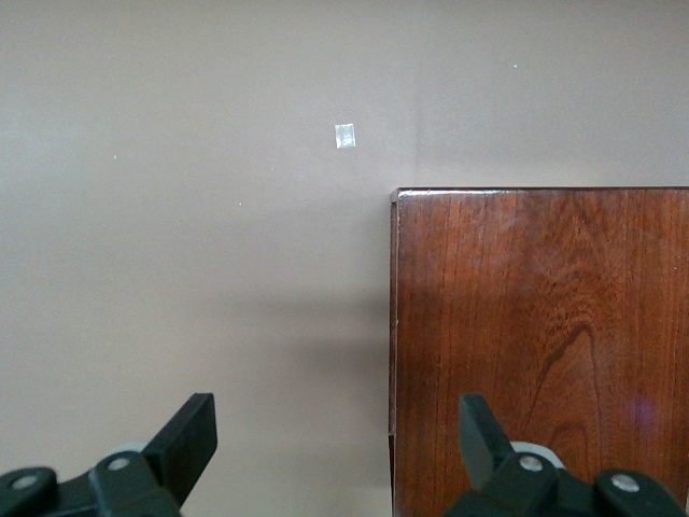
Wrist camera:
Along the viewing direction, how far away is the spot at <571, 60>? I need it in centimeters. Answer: 51.2 centimeters
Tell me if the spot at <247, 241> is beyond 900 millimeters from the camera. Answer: no
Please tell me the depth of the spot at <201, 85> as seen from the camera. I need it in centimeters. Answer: 54.1 centimeters
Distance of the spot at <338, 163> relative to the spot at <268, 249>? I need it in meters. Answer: 0.148 meters
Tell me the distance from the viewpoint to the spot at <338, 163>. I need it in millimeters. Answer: 545 millimeters
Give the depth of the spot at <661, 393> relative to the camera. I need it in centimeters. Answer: 35.3 centimeters
